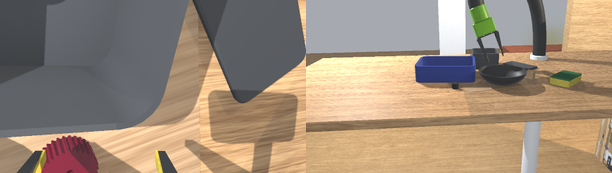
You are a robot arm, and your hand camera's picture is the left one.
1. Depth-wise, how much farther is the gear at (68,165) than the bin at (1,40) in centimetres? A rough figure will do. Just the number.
4
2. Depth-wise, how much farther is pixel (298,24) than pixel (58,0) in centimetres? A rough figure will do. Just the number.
9
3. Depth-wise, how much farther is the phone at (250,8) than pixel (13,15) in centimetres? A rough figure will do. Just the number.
7
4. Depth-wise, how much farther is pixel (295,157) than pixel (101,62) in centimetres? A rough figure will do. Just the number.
18
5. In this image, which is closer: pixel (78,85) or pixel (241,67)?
pixel (78,85)
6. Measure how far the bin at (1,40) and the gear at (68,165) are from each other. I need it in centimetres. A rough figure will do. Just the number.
10
